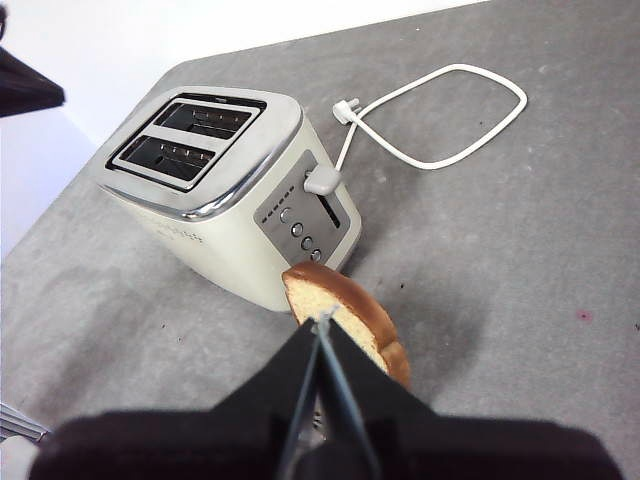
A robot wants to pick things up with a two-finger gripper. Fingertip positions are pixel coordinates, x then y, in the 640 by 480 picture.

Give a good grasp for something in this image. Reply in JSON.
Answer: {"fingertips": [[365, 144], [382, 131]]}

